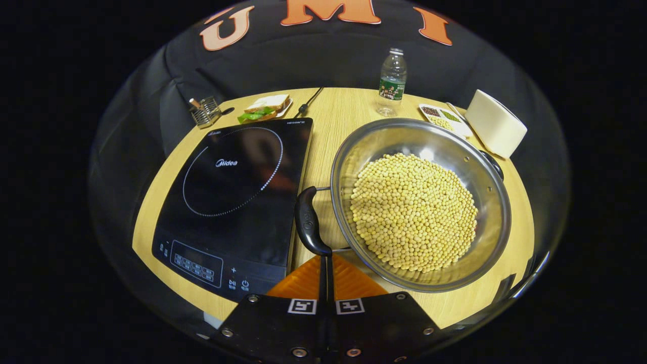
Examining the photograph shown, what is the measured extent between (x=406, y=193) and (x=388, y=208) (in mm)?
40

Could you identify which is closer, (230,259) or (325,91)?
(230,259)

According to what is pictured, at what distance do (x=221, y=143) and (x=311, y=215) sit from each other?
9.68 inches

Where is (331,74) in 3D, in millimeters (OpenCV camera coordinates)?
(30, -480, 482)

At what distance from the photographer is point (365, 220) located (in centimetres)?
19.9

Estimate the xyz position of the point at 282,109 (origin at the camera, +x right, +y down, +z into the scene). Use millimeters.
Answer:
(-107, -226, 375)

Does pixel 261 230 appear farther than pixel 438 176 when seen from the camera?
No

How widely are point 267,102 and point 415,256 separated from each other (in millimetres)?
480

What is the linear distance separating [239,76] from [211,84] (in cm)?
21.3

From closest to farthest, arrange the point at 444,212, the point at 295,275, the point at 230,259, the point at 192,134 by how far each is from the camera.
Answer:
the point at 295,275
the point at 230,259
the point at 444,212
the point at 192,134

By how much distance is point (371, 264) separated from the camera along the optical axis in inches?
4.84

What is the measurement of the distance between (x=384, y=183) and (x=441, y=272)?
0.543ft

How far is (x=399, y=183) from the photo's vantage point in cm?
22.6

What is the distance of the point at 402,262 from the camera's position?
15.9 cm

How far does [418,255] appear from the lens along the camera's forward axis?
0.162m

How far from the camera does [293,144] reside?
239mm

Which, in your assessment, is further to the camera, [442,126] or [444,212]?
[442,126]

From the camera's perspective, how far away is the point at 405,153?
0.258 meters

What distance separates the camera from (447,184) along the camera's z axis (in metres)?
0.216

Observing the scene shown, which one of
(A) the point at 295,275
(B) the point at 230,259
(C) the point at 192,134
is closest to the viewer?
(A) the point at 295,275

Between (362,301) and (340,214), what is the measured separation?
0.312 feet

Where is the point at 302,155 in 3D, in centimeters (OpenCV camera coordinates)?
(-3.0, -4.8, 22.5)

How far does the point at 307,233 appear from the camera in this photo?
0.459 ft
